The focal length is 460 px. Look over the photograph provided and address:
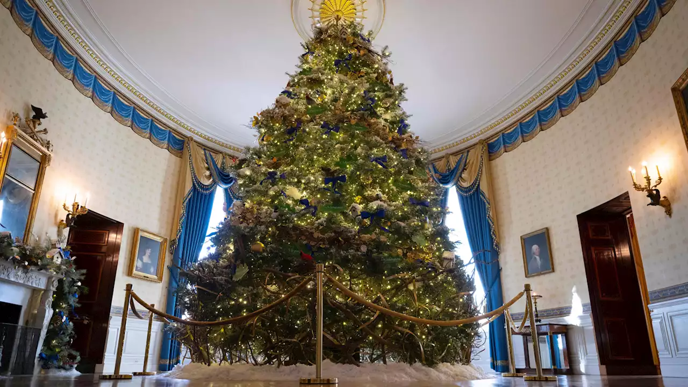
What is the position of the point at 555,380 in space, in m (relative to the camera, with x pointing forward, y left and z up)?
(3.92, -1.80, -1.59)

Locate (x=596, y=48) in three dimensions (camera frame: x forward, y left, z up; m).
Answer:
(8.19, -4.49, 2.58)

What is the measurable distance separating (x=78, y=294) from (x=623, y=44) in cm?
965

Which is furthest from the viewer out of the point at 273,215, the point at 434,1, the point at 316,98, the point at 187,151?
the point at 187,151

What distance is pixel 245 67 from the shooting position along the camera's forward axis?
30.7ft

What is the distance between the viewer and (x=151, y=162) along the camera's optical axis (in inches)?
392

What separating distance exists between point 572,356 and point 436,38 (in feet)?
20.3

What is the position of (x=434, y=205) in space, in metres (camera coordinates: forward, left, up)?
(5.41, -1.06, -0.14)

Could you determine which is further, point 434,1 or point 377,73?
point 434,1

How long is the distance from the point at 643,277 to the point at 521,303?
7.32 feet

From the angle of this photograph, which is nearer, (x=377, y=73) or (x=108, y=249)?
(x=377, y=73)

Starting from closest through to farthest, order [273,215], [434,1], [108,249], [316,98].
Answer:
1. [273,215]
2. [316,98]
3. [434,1]
4. [108,249]

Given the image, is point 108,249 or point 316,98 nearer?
point 316,98

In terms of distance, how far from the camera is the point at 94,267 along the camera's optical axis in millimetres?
8891

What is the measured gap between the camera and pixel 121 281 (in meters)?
8.88

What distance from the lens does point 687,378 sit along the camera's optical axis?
516cm

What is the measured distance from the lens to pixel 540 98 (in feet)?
31.8

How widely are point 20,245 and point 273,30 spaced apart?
5197 mm

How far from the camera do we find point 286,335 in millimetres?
4406

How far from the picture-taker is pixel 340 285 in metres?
3.79

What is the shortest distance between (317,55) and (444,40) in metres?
3.14

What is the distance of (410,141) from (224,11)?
4303 mm

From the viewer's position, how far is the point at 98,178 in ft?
28.0
